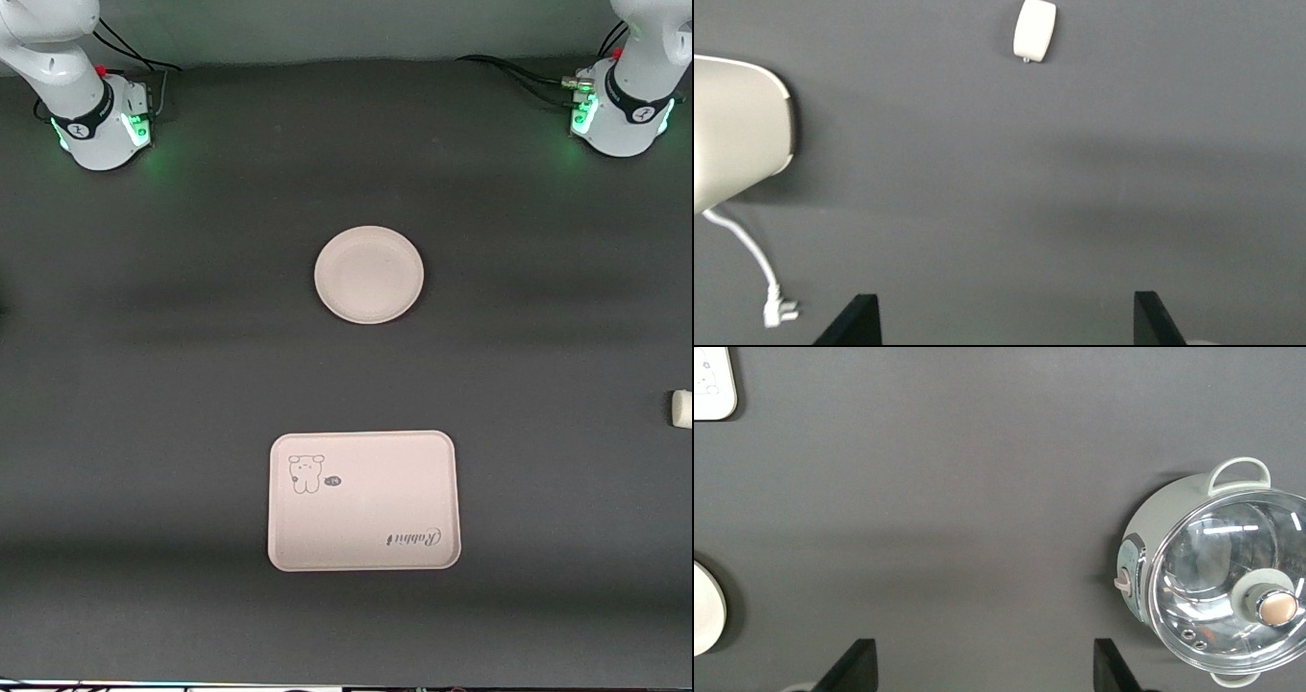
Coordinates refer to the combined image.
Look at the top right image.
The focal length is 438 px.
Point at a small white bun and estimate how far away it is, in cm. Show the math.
Position in the image: (1035, 28)
Edge pixels: (1025, 62), (1042, 0)
Size in the image = sqrt((1042 - 1025)^2 + (62 - 0)^2) = 64 px
Physical size ≈ 6.7 cm
Depth = focal length * physical size / size in the image = 438 * 6.7 / 64 = 45.9 cm
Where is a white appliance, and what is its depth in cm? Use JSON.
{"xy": [717, 145], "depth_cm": 39.5}
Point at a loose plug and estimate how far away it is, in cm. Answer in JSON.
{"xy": [780, 307], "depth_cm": 59.5}
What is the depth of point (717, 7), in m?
0.488
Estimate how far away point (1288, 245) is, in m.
0.552
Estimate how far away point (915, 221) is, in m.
0.561
